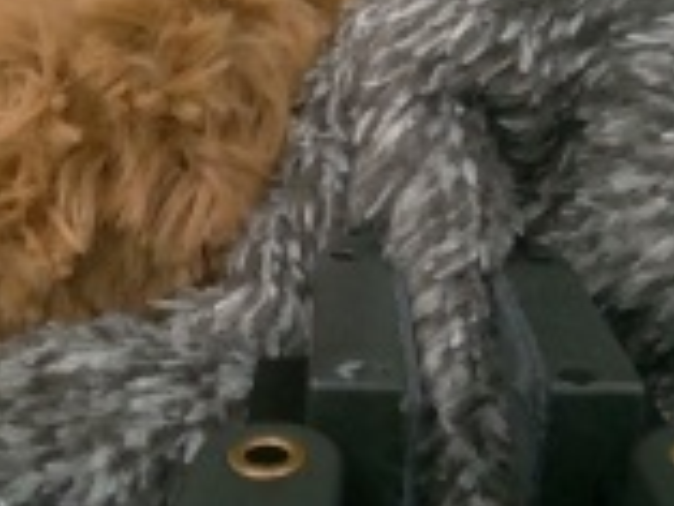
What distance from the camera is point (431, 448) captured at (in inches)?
3.20

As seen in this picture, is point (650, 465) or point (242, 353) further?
point (242, 353)

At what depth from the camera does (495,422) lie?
3.24 inches

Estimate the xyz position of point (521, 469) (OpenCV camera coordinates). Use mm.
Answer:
(15, 18, 78)

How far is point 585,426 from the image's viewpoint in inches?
2.80

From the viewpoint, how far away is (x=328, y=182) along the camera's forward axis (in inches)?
3.93

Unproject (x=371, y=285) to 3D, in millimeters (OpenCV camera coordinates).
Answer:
(3, 3, 88)

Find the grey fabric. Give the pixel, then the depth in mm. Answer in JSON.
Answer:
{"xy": [452, 349], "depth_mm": 85}

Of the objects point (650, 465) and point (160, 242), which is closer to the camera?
point (650, 465)

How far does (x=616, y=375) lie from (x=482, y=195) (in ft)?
0.087

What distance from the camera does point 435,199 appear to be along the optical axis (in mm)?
92

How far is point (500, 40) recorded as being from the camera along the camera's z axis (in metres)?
0.093

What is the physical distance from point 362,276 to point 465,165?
0.015 meters

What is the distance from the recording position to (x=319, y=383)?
73mm

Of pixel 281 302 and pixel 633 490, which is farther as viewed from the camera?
pixel 281 302

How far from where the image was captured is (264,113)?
12.2 centimetres

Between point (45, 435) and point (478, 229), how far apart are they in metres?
0.045

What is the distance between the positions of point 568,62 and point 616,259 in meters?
0.020
